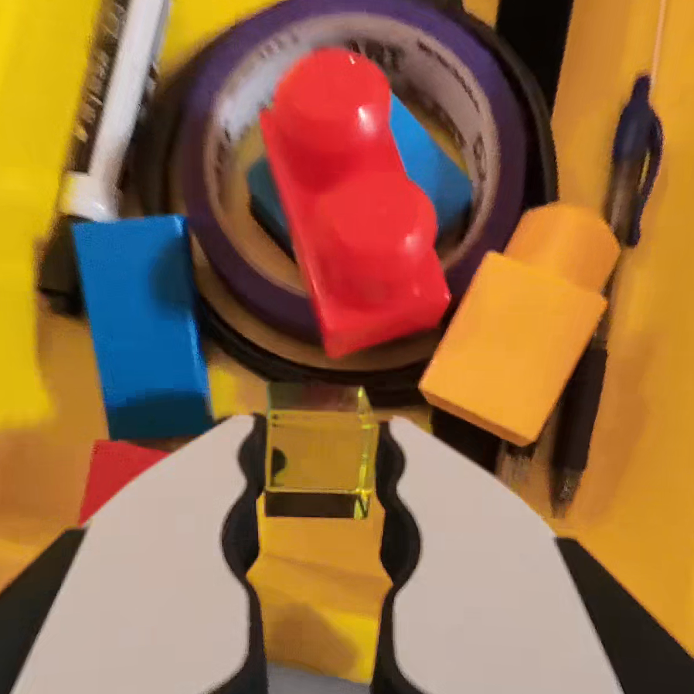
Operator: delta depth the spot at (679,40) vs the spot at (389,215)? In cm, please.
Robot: Just about 9.5 centimetres.
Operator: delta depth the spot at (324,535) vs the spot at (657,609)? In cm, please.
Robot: Just about 3.3 centimetres.
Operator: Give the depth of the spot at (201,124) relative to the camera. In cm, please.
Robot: That's 18.8 centimetres.
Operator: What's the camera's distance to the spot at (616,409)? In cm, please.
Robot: The depth is 20.4 centimetres.
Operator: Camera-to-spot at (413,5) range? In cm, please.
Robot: 19.4 centimetres, roughly.
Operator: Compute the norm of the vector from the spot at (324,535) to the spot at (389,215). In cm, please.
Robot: Straight line: 10.2 centimetres.
